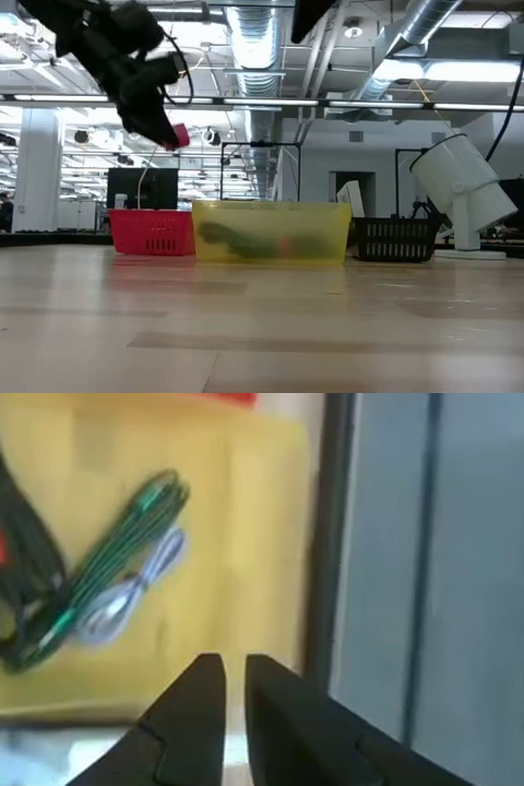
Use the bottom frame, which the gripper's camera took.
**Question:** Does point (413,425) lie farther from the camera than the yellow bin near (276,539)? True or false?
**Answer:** True

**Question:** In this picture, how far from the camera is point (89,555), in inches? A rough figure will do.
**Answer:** Approx. 15 in

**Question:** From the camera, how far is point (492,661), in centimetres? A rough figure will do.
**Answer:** Approx. 248 cm

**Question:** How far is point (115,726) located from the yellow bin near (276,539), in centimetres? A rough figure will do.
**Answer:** Approx. 18 cm

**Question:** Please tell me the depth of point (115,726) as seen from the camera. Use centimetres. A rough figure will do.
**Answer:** Approx. 32 cm

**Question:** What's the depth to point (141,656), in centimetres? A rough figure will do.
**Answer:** Approx. 41 cm

